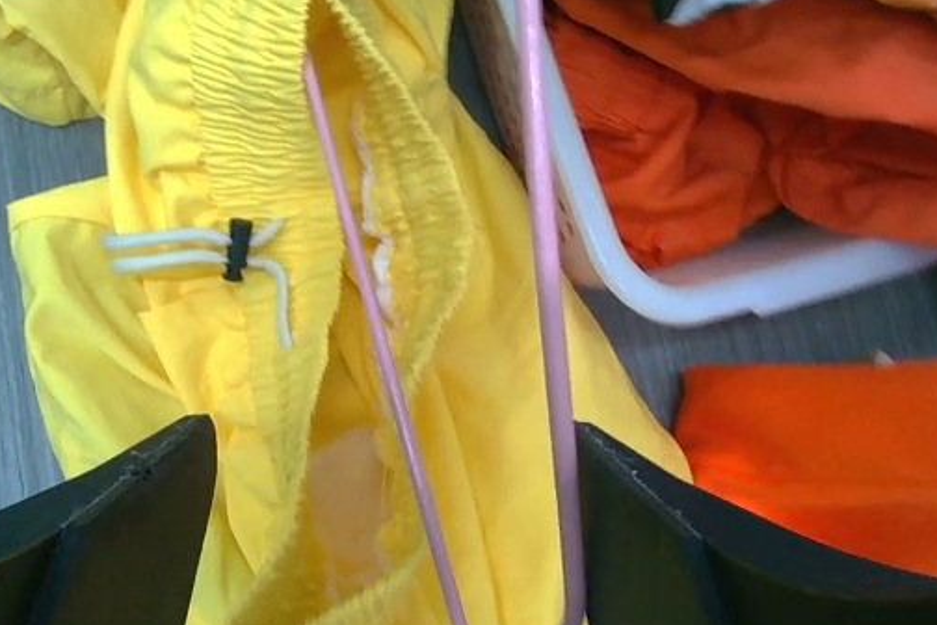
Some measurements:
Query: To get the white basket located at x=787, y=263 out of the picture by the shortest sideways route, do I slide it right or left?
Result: right
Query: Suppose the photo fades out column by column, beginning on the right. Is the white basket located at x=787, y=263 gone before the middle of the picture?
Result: yes
